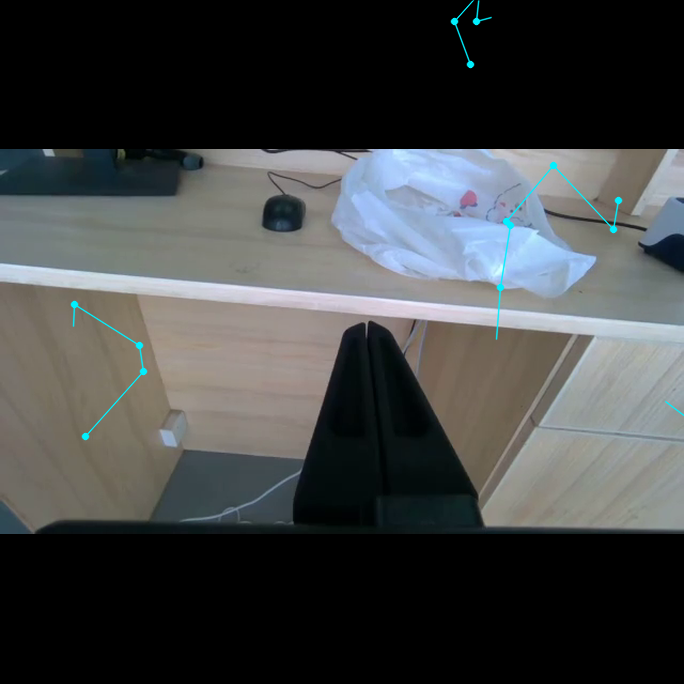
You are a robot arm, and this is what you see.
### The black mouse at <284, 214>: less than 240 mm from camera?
No

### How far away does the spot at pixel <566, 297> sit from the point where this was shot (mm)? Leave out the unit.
337

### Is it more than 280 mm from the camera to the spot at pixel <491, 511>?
Yes

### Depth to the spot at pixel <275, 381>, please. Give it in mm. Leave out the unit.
1016

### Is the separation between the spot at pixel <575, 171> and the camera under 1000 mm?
Yes

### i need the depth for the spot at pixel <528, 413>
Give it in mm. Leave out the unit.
406

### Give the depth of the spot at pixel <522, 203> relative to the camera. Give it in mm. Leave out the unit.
442

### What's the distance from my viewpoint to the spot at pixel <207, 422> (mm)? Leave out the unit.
1136

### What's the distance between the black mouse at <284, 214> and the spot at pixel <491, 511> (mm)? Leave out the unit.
488

